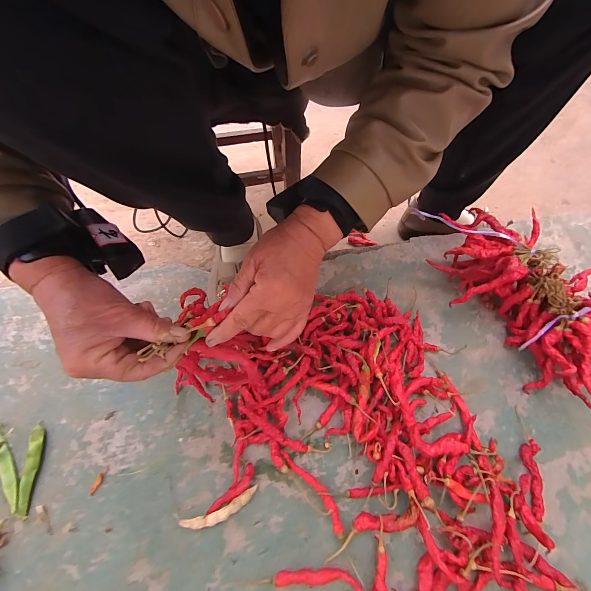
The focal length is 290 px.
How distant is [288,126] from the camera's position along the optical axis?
0.516 metres

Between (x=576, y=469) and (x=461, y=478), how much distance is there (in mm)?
144

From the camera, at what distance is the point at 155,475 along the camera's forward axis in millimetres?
355

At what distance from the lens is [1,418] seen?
1.316 ft

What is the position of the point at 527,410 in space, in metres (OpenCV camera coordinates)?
(0.295, 0.146, 0.353)

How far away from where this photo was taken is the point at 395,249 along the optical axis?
48.5 cm

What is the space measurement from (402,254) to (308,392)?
0.901 ft

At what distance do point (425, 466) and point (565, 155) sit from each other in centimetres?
91.0

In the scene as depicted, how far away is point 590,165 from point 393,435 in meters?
0.907

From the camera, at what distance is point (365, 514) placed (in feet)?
1.006

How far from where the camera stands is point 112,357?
22.0 centimetres

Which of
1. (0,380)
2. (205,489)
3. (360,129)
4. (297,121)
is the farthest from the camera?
(297,121)

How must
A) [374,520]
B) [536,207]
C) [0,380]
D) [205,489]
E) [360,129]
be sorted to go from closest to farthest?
[360,129], [374,520], [205,489], [0,380], [536,207]

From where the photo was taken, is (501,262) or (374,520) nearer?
(374,520)

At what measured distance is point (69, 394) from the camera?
16.21 inches

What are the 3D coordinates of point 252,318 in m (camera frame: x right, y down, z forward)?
(-0.034, 0.018, 0.240)

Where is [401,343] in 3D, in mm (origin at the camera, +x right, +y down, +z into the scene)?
(147, 66, 390)

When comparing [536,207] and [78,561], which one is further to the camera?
[536,207]

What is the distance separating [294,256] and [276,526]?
0.296 meters

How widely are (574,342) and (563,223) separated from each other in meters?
0.295

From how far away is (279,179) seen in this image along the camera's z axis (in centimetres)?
62.5

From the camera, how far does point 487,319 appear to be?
413 mm

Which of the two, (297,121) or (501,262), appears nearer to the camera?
(501,262)
